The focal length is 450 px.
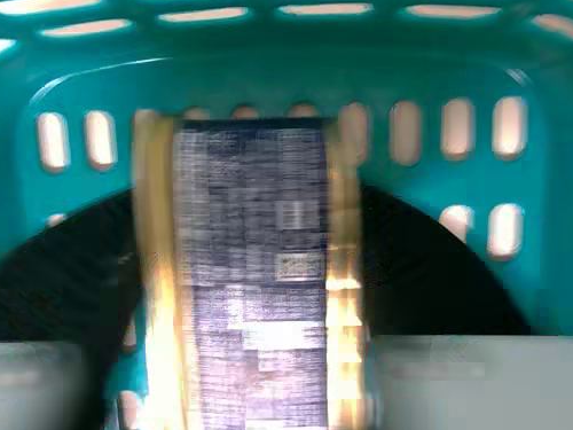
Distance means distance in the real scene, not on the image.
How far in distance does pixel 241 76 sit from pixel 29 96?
73 millimetres

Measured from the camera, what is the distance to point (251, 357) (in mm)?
107

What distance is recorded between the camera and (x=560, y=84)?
140 mm

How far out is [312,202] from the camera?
0.10 meters

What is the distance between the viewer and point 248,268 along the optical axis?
0.340 feet

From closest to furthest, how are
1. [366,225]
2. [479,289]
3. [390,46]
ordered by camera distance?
1. [479,289]
2. [366,225]
3. [390,46]

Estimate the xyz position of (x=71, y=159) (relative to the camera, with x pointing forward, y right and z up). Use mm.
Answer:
(155, -76, 19)

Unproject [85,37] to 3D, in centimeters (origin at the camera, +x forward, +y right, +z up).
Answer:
(13.3, -6.2, 5.4)

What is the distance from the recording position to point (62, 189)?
0.16m

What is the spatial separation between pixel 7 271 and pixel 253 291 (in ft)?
0.17

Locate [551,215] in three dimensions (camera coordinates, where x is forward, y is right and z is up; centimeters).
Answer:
(15.4, 9.2, 0.0)

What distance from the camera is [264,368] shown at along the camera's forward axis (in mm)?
107

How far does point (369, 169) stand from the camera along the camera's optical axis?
0.502 feet

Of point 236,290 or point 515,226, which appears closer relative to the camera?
point 236,290

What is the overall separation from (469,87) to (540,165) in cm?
3.7

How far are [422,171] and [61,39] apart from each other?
0.406 ft

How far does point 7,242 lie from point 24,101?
4.9 cm

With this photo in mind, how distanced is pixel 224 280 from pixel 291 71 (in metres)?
0.08

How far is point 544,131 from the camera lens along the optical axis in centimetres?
14.9

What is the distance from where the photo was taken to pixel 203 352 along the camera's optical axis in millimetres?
106

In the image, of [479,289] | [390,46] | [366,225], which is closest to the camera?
[479,289]

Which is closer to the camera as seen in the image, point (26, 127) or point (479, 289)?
point (479, 289)

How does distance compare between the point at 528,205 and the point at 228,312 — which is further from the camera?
the point at 528,205
